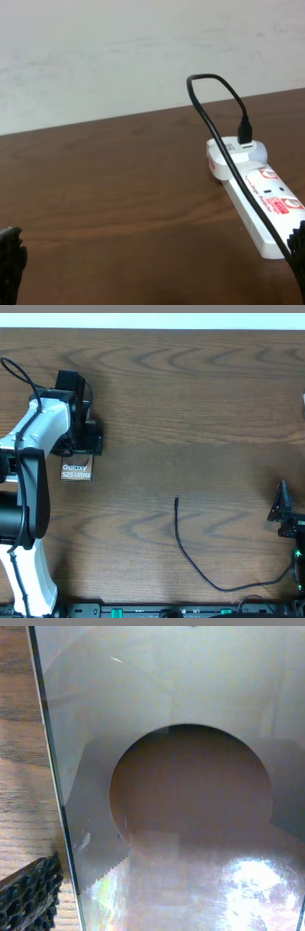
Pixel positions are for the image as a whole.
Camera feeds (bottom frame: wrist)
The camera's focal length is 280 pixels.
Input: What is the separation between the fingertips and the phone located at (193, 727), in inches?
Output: approximately 2.1 in
